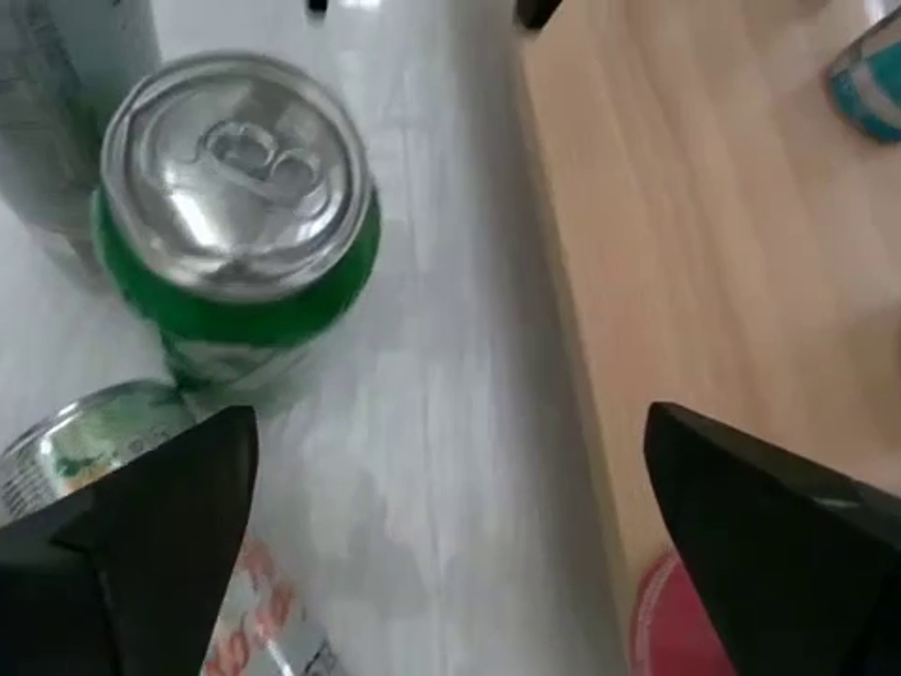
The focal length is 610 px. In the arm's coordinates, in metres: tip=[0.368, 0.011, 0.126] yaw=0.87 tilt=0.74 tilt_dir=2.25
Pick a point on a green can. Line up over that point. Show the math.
Green can: at (237, 215)
Spot straight below the gripper: (366, 508)
Offset right in the picture ≈ -0.042 m
Offset up in the picture ≈ 0.042 m
Picture right, in the arm's axes = (cos(yaw), sin(yaw)) = (cos(0.87), sin(0.87)) = (0.645, 0.764)
Picture up, in the arm's axes = (-sin(yaw), cos(yaw)) = (-0.764, 0.645)
Move = offset right × picture right + offset up × picture up = -0.042 × (0.645, 0.764) + 0.042 × (-0.764, 0.645) = (-0.059, -0.005) m
Target = tip + move = (0.368, 0.011) + (-0.059, -0.005) = (0.309, 0.006) m
Length of the move = √((-0.059)² + (-0.005)²) = 0.059 m
Lined up before moving (within 0.02 m)? 0.059 ≥ 0.02, so no
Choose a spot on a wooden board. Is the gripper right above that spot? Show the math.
Wooden board: at (759, 245)
Spot straight below the gripper: (366, 508)
Offset right in the picture ≈ 0.152 m
Offset up in the picture ≈ 0.102 m
Picture right, in the arm's axes = (cos(yaw), sin(yaw)) = (cos(0.87), sin(0.87)) = (0.645, 0.764)
Picture up, in the arm's axes = (-sin(yaw), cos(yaw)) = (-0.764, 0.645)
Move = offset right × picture right + offset up × picture up = 0.152 × (0.645, 0.764) + 0.102 × (-0.764, 0.645) = (0.020, 0.182) m
Target = tip + move = (0.368, 0.011) + (0.020, 0.182) = (0.388, 0.193) m
Length of the move = √(0.020² + 0.182²) = 0.183 m
Lined up (within 0.02 m)? 0.183 ≥ 0.02, so no
